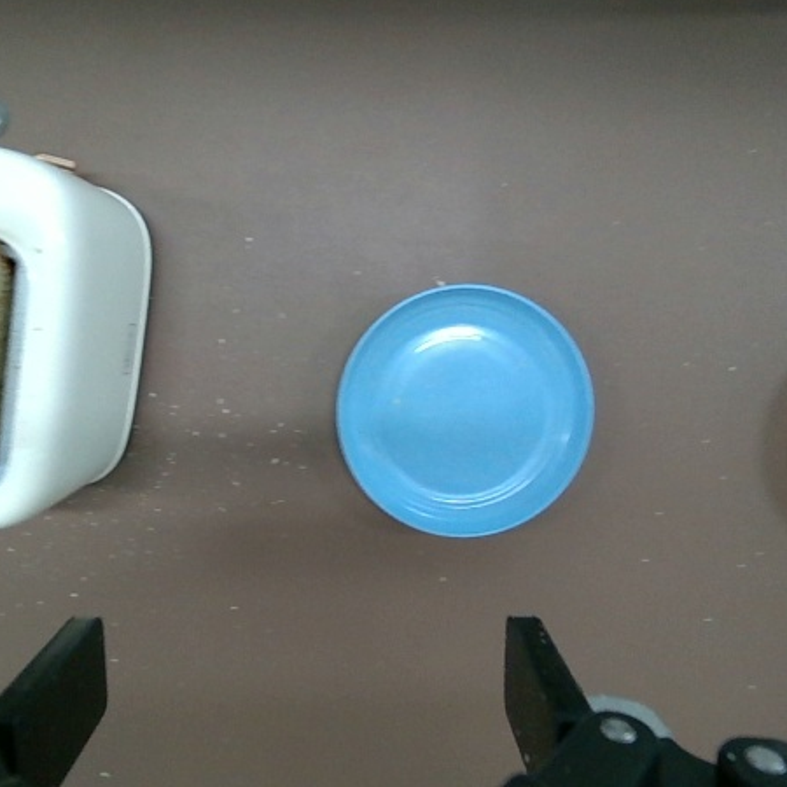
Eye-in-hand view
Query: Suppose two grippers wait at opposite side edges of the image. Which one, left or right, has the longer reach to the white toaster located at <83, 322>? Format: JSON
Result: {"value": "right"}
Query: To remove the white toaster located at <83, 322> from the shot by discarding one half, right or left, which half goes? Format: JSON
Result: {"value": "left"}
